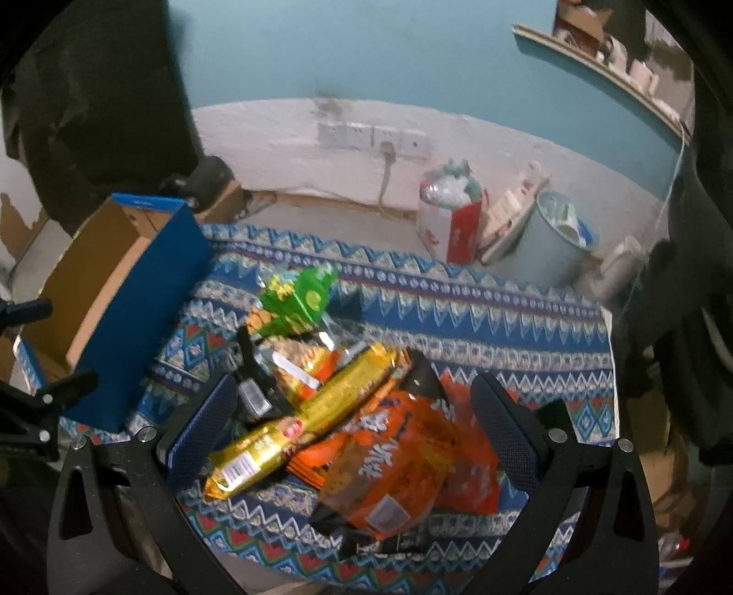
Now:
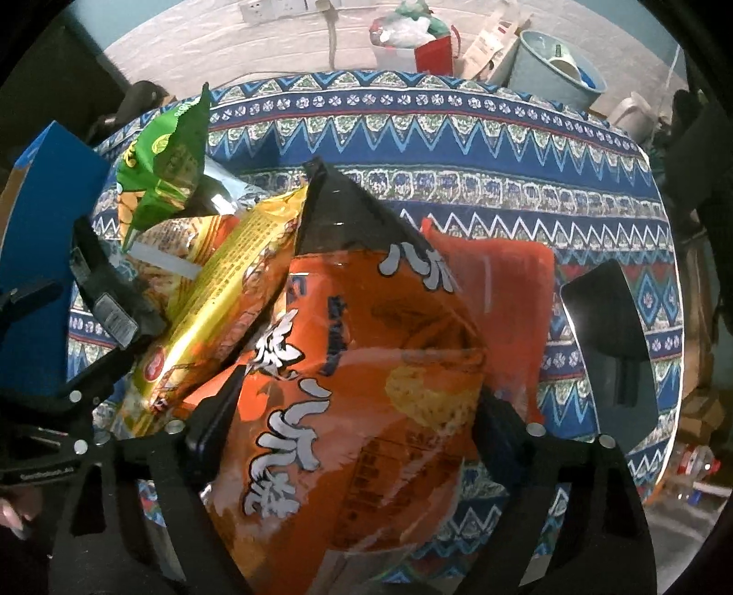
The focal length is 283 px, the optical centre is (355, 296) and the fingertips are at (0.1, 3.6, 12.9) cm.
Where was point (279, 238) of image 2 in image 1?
[379, 377]
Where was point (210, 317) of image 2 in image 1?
[336, 410]
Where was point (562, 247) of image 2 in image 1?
[525, 392]
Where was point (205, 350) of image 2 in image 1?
[327, 426]
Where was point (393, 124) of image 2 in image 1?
[435, 306]
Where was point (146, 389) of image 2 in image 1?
[282, 442]
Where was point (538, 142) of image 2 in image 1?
[524, 322]
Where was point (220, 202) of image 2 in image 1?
[326, 338]
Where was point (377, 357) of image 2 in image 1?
[417, 437]
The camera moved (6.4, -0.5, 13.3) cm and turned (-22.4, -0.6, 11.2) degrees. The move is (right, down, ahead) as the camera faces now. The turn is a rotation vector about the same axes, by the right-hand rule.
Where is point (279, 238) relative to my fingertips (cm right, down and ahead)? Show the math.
Match in image 1: (379, 377)
Lens distortion: small
Without the rotation = (379, 377) rotated by (22.4, 0.6, -11.2) degrees = (385, 259)
Shift in x = 385 - 279 = 106 px
Pixels from centre = 385 - 355 = 30 px
Depth = (focal length · move right - pixels from centre · move ahead) / shift = (283 · 6.4 - 30 · 13.3) / 106 = (1811.2 - 399) / 106 = 1412.2 / 106 = 13.3 cm
Right of the camera = (x - centre x) · depth / focal length = (279 - 355) · 13.3 / 283 = -3.6 cm
Down from the camera = (y - centre y) · depth / focal length = (238 - 296) · 13.3 / 283 = -2.7 cm
From the fingertips = (right, down, depth) - fingertips = (-3.6, -2.7, 13.3) - (0.1, 3.6, 12.9) = (-3.7, -6.3, 0.4) cm
Between the fingers? no
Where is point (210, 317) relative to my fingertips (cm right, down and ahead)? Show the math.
Match in image 1: (336, 410)
Lens distortion: too large to triangulate
Depth by eye ≈ 12.0 cm
Right of the camera ≈ -6.8 cm
Down from the camera ≈ 1.0 cm
From the fingertips = (right, down, depth) - fingertips = (-6.8, 1.0, 12.0) - (0.1, 3.6, 12.9) = (-6.9, -2.6, -0.9) cm
Between the fingers? no
